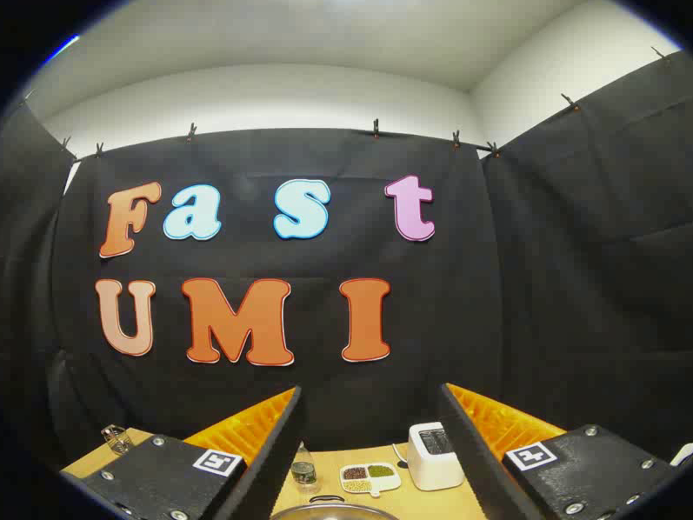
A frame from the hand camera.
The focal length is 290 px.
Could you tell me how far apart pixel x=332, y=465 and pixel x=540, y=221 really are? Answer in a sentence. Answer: My estimate is 108.4 cm.
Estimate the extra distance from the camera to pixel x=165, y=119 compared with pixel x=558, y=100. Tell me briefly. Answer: by 23.8 cm
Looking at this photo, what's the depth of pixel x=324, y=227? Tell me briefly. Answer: Maybe 83.6 cm.
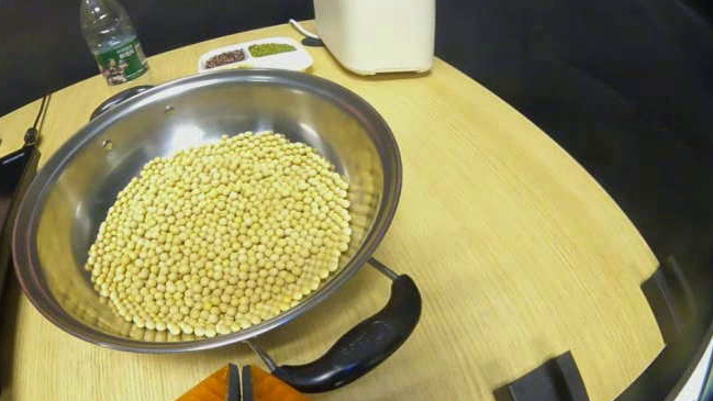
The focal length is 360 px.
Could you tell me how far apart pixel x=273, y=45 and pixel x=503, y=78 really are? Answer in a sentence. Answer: My estimate is 53.0 cm.
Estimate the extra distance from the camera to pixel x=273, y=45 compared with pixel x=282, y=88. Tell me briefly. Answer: by 21.1 cm
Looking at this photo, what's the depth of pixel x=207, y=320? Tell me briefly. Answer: Maybe 16.9 cm.
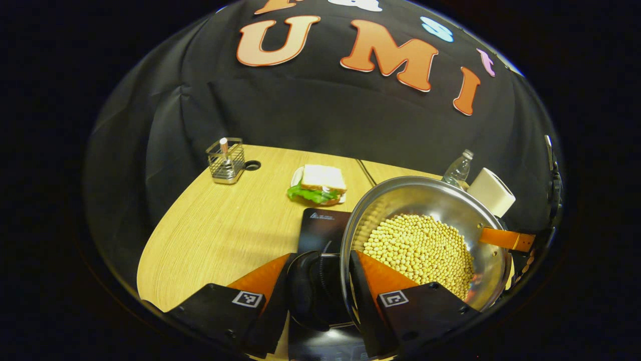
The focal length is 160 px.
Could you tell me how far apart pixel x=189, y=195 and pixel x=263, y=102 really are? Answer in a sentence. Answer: My estimate is 39.4 cm.
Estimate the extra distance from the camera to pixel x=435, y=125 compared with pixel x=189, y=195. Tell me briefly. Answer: by 18.4 cm
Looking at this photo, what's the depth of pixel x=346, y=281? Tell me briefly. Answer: Maybe 9.4 cm.
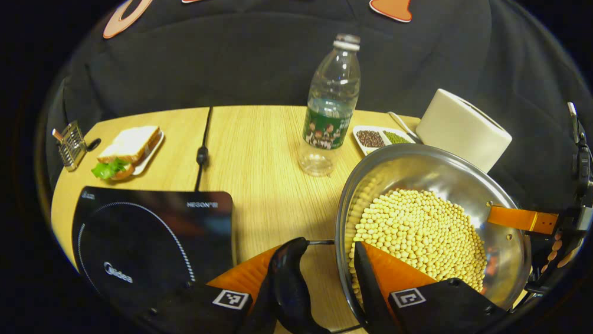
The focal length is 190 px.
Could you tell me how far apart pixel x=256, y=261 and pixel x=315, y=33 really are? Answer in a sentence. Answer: My estimate is 46.9 cm.
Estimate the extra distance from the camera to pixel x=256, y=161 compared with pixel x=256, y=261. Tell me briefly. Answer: by 16.5 cm
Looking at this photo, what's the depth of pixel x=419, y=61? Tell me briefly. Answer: Maybe 37.6 cm.
